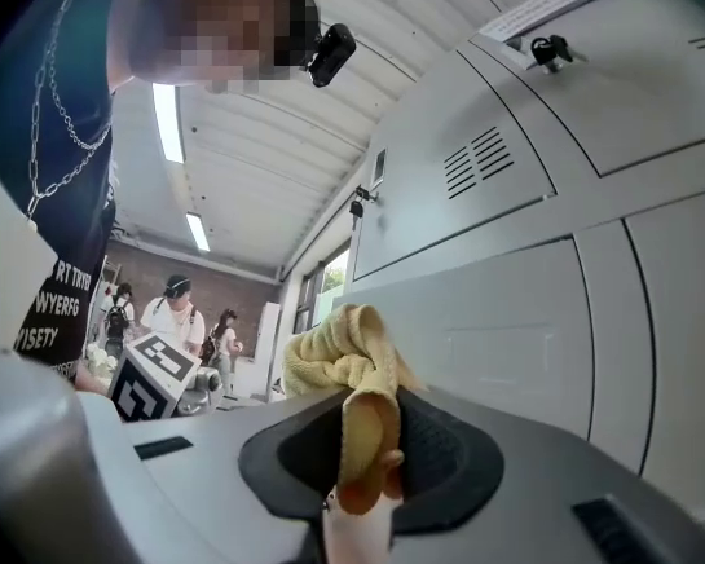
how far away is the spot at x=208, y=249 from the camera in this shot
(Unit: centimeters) About 316.0 centimeters.
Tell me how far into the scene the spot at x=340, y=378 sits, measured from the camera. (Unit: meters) About 0.102 meters.
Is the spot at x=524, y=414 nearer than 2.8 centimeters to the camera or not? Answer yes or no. No.
